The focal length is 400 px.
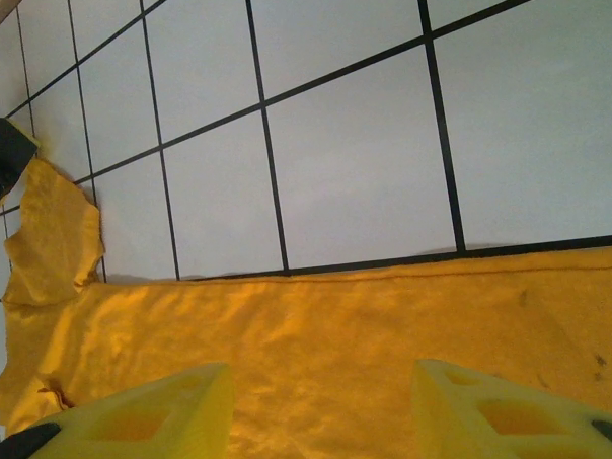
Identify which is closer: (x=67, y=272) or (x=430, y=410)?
(x=430, y=410)

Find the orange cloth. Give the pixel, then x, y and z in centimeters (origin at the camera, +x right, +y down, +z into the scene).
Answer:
[322, 341], at (0.9, 6.1, 21.7)

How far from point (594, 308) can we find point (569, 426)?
0.368 feet

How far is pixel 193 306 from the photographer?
27.3 cm

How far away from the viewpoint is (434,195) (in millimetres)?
182

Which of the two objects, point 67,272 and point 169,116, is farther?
point 67,272

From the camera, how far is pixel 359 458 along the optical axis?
20.9 cm

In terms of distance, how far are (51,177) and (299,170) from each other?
29.3 cm

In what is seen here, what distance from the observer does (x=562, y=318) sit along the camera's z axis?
0.508 ft

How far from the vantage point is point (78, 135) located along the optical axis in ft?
1.18

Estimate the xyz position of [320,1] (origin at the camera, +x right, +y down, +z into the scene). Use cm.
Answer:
(0.8, -12.0, 21.1)

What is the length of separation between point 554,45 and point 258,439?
255mm

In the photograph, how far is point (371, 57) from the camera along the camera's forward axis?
0.20 metres

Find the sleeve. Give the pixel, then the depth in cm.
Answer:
[51,230], 39.4 cm

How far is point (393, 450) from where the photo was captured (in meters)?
0.20

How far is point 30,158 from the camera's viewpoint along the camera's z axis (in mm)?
373

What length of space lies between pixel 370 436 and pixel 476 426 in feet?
0.54

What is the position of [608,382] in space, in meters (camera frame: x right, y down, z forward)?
(0.114, 0.058, 0.147)

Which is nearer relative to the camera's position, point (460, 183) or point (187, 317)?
point (460, 183)
